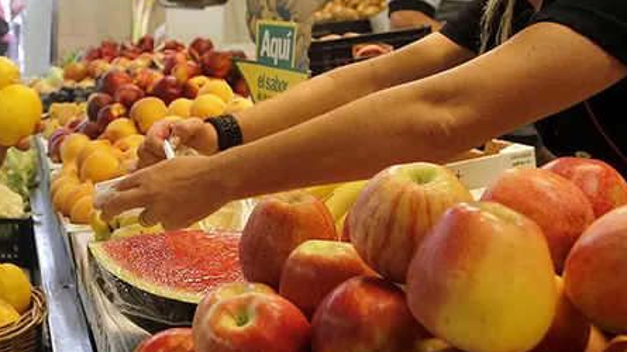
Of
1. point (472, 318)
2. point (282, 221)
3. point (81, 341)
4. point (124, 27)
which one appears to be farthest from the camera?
point (124, 27)

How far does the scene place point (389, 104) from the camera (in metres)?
1.22

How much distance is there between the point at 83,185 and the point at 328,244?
148cm

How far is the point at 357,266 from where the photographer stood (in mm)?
894

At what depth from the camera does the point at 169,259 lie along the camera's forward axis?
4.67 ft

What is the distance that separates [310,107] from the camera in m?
1.87

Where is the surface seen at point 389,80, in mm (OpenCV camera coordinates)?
(165, -211, 2021)

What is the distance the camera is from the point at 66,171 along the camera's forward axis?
2661 millimetres

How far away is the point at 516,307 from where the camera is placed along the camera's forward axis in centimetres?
69

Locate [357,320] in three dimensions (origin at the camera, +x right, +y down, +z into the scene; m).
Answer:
(0.04, 0.12, 0.78)

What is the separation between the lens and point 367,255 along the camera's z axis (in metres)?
0.85

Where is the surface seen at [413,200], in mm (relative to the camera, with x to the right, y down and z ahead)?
(88, 22, 815)

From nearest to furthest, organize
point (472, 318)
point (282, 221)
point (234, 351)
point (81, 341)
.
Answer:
1. point (472, 318)
2. point (234, 351)
3. point (282, 221)
4. point (81, 341)

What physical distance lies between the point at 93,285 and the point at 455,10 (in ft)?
8.47

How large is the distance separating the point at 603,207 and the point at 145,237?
2.89ft

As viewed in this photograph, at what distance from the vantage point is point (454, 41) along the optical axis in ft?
6.81

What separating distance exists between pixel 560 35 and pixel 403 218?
0.54 meters

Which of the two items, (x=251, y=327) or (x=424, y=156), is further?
(x=424, y=156)

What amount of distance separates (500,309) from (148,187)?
0.63m

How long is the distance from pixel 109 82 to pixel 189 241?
2.11 meters

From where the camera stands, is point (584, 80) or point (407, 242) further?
point (584, 80)

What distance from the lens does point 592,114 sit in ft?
5.04

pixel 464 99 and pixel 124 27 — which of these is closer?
pixel 464 99
